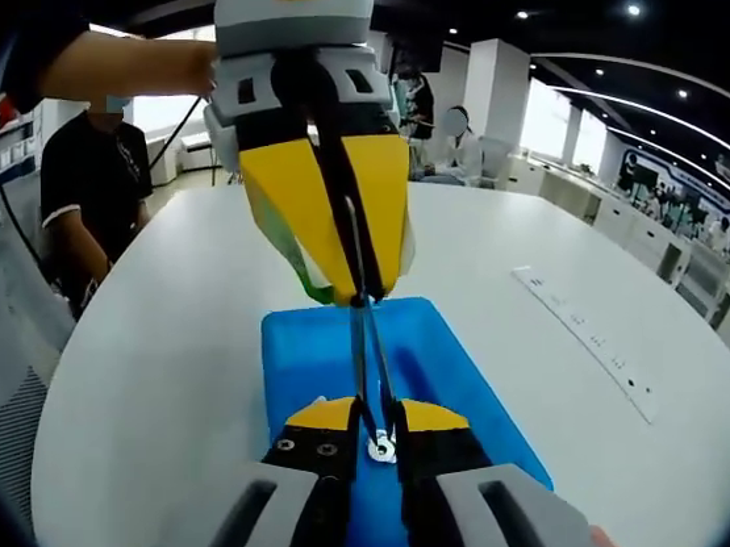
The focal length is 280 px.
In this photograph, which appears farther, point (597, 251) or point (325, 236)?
point (597, 251)

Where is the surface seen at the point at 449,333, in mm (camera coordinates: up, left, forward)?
(-40, -56, 178)

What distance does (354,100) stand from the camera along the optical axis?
0.094 m

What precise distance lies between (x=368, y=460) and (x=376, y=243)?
0.141 meters

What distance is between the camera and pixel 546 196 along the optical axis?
243.7cm

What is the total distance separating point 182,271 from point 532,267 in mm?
503

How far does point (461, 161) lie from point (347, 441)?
93.12 inches

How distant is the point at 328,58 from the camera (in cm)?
10.3

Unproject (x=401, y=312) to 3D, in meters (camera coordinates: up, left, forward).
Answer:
(-0.029, -0.028, 0.208)

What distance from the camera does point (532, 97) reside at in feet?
11.107

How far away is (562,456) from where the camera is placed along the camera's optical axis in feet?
0.446

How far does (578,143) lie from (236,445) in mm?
6355

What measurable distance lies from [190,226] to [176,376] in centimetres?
30.8

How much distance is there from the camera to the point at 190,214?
0.439 meters

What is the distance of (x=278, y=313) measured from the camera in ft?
0.582

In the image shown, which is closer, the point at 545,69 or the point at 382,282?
the point at 382,282

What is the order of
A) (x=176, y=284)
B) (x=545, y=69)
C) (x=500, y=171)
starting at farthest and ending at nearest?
(x=545, y=69), (x=500, y=171), (x=176, y=284)

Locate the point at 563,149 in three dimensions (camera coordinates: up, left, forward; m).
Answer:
(2.413, -3.758, 3.925)

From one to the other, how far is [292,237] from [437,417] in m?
0.076

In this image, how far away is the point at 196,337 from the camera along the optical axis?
0.214 metres

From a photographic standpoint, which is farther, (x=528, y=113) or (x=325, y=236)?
(x=528, y=113)

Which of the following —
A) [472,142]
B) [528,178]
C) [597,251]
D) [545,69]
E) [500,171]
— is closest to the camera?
[597,251]

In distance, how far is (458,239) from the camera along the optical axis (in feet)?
1.436
